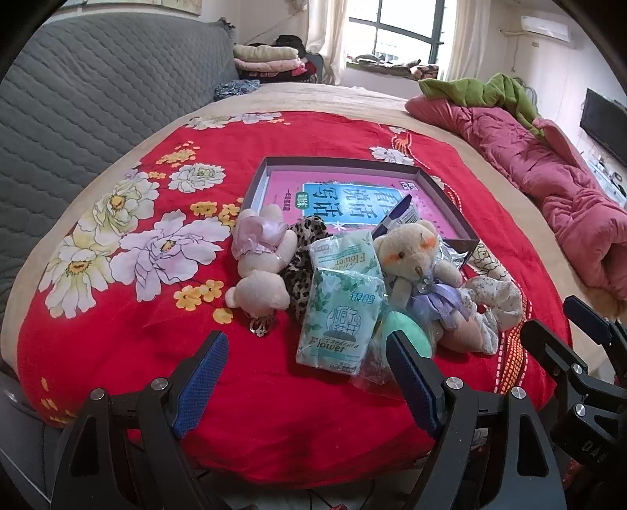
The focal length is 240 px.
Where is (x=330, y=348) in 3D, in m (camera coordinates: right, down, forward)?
(0.016, 0.059, 0.173)

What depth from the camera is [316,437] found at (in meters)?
0.154

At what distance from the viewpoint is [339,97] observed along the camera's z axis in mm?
1046

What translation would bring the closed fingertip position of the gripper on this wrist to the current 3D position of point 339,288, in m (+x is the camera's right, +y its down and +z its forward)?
(0.022, -0.021, 0.042)

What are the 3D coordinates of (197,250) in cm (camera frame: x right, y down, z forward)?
(-12.3, -2.1, 24.7)

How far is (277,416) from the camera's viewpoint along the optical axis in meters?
0.161

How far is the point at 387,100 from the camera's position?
1.183 metres

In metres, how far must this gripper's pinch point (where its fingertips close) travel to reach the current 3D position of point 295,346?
0.080

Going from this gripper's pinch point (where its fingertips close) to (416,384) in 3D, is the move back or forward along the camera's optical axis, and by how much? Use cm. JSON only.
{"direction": "back", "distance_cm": 5.2}

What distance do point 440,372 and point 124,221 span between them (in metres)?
0.421

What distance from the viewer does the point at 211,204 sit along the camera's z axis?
12.69 inches

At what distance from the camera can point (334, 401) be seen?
0.567 feet

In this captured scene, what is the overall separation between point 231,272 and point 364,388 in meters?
0.170

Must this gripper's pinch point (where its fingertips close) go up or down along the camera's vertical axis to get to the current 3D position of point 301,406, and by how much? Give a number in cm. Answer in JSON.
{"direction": "down", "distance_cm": 7.3}

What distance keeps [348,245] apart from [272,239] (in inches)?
2.65

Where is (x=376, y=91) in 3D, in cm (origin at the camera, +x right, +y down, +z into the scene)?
(79.0, -210.2, 222.1)

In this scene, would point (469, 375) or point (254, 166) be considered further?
point (254, 166)

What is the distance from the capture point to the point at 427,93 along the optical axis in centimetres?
80.1

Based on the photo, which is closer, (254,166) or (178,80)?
(254,166)

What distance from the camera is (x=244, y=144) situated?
48.2 cm

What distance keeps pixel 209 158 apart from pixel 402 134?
55.3cm

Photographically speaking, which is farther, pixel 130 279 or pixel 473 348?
pixel 130 279

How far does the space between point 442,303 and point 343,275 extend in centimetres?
8.7

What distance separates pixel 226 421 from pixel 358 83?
3108 mm

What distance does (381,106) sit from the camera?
39.38 inches

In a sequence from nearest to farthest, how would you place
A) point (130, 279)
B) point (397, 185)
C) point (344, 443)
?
1. point (344, 443)
2. point (130, 279)
3. point (397, 185)

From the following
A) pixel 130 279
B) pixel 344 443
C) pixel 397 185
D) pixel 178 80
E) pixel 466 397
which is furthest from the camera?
pixel 178 80
